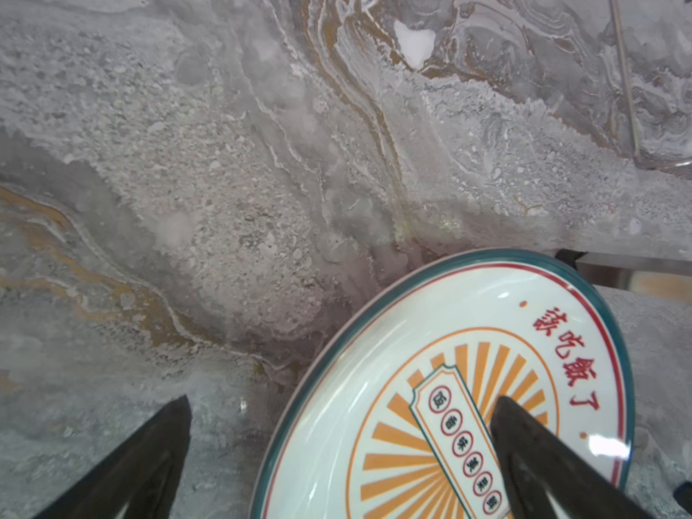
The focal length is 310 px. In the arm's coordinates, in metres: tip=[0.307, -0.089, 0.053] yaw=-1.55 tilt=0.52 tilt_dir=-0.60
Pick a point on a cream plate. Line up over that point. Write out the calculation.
Cream plate: at (493, 323)
Where the gripper would land: (326, 385)
Offset right in the picture ≈ 0.083 m
Offset up in the picture ≈ 0.009 m
Picture right, in the arm's axes = (cos(yaw), sin(yaw)) = (cos(-1.55), sin(-1.55)) = (0.021, -1.000)
Picture up, in the arm's axes = (-sin(yaw), cos(yaw)) = (1.000, 0.021)
Move = offset right * picture right + offset up * picture up = 0.083 * (0.021, -1.000) + 0.009 * (1.000, 0.021) = (0.011, -0.083) m
Target = tip + move = (0.307, -0.089) + (0.011, -0.083) = (0.318, -0.172) m
Length of the move = sqrt(0.011^2 + (-0.083)^2) = 0.084 m
Already lined up (within 0.02 m)? 0.084 >= 0.02, so no
